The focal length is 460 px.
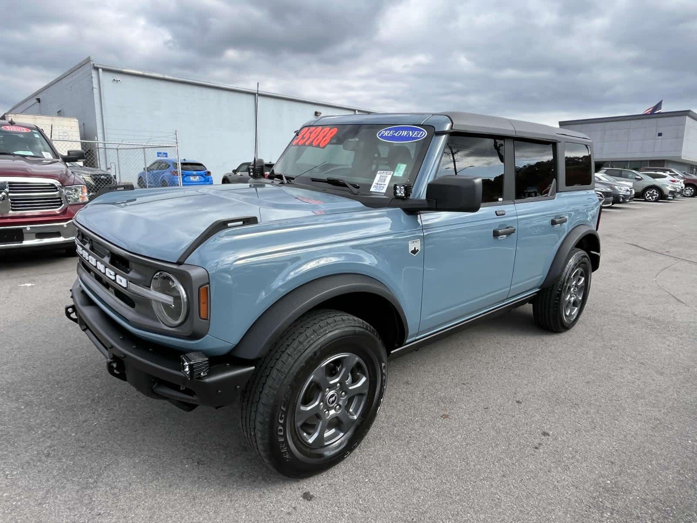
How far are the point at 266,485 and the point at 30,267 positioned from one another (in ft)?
18.5

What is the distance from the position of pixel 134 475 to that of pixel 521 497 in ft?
6.19

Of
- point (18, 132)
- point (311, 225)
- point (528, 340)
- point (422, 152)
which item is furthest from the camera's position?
point (18, 132)

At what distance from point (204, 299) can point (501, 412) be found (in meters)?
2.09

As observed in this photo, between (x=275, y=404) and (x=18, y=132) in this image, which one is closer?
(x=275, y=404)

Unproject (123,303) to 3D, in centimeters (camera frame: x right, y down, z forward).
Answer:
(-109, 20, 221)

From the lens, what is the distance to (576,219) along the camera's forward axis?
4.13 meters

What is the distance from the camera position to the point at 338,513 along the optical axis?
2062mm

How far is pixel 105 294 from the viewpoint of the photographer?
2377 millimetres

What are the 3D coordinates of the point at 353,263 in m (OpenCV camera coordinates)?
(0.02, 0.01, 2.27)

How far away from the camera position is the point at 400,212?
257 cm

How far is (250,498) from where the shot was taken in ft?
6.98

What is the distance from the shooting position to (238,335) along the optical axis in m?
1.95

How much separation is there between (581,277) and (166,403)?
12.3ft

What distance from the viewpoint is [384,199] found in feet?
8.65

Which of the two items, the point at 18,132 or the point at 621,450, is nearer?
the point at 621,450

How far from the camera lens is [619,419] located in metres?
2.89

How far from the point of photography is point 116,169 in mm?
18938

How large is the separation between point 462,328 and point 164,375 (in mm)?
2065

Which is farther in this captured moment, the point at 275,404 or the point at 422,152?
the point at 422,152

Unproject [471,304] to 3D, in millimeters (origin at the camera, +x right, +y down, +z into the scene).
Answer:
(861, 302, 3176)

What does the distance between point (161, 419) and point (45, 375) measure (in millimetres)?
1103

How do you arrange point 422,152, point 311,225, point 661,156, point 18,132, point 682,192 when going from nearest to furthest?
point 311,225 → point 422,152 → point 18,132 → point 682,192 → point 661,156
